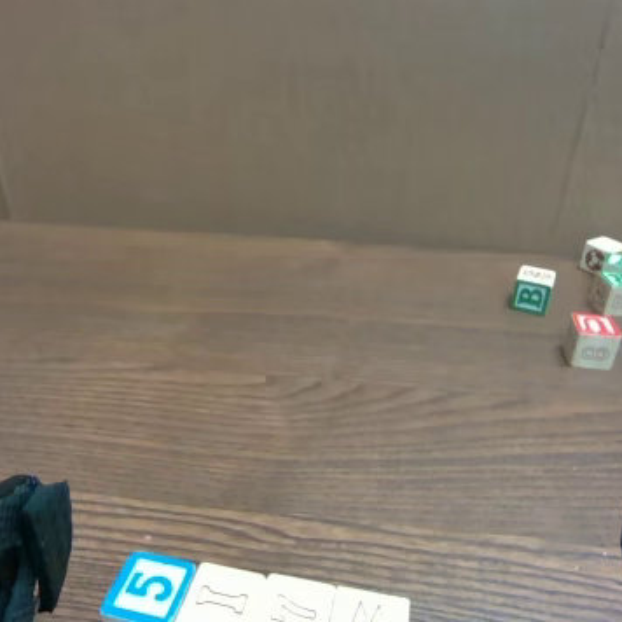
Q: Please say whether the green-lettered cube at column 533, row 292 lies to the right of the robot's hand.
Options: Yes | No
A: Yes
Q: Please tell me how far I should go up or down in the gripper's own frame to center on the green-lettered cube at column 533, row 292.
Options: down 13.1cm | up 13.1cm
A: down 13.1cm
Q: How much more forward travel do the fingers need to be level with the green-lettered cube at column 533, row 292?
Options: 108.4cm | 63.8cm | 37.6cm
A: 37.6cm
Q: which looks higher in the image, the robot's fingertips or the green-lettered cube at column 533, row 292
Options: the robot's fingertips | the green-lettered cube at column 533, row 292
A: the green-lettered cube at column 533, row 292
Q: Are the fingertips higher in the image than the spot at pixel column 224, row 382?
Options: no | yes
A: no
